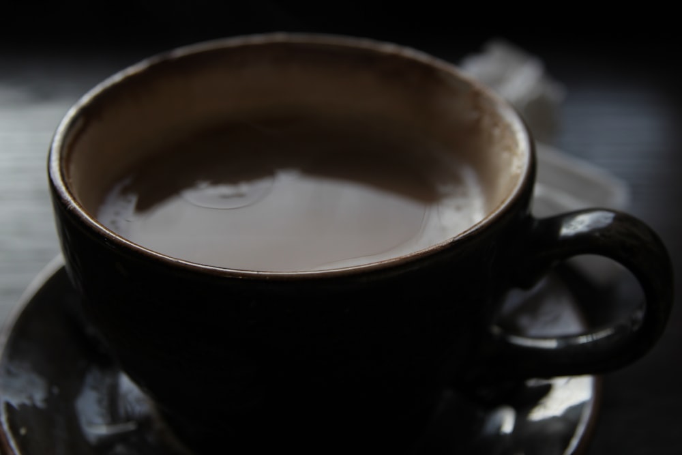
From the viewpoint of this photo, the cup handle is 8 inches away.
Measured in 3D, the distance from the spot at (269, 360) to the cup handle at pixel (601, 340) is 3 inches.
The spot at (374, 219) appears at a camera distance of 9 inches.
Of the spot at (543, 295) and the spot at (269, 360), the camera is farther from the spot at (543, 295).
